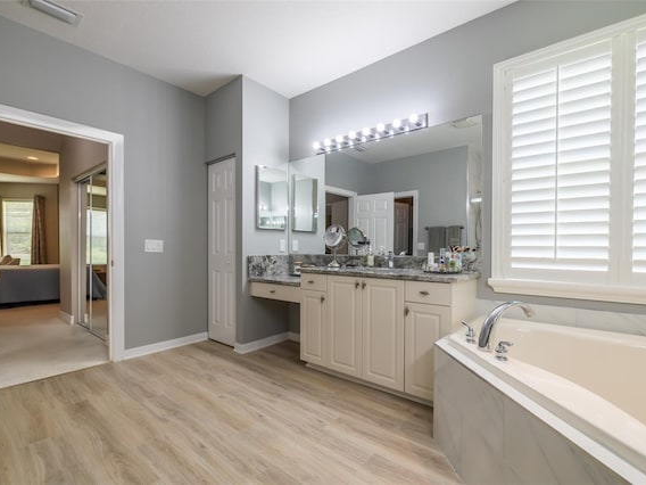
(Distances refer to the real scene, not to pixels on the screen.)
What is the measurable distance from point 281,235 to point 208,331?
4.60ft

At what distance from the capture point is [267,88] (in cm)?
338

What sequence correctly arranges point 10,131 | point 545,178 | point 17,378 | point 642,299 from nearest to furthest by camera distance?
point 642,299, point 545,178, point 17,378, point 10,131

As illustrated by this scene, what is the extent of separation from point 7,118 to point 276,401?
2.92 meters

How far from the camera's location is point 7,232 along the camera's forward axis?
23.0 feet

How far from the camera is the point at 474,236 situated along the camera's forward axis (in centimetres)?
224

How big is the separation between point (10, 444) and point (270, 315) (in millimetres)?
2034

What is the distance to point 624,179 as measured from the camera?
1.64 m

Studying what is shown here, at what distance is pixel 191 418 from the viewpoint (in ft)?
6.46

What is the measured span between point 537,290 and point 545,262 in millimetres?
192

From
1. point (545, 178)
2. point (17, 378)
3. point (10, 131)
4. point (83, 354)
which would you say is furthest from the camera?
point (10, 131)

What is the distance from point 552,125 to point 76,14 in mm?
3419

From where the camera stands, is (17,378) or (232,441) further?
(17,378)

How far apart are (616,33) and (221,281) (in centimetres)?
372

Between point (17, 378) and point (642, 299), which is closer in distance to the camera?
point (642, 299)

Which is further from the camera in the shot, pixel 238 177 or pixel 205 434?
pixel 238 177

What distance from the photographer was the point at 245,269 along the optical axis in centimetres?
319

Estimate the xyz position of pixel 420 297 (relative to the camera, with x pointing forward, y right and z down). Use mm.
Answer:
(2028, 657, 370)

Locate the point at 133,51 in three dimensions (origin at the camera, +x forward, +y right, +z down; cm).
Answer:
(281, -167, -169)

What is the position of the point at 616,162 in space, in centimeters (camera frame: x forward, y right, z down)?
(167, 168, -46)

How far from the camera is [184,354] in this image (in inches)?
123

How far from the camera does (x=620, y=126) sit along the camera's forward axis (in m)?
1.65

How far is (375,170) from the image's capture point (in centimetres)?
285
